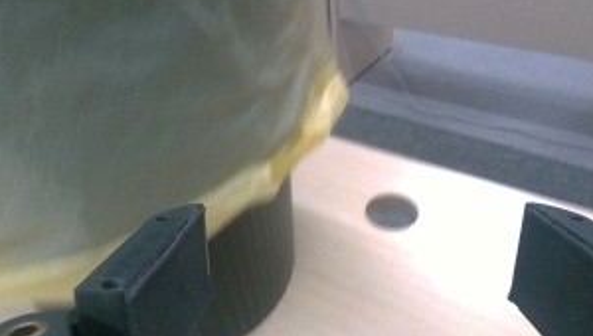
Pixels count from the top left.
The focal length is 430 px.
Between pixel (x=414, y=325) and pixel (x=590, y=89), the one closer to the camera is pixel (x=414, y=325).
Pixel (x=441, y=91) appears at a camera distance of 186.5cm.
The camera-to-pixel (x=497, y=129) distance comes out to 160.7cm.
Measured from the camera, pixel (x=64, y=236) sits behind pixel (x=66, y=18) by 3.6cm.
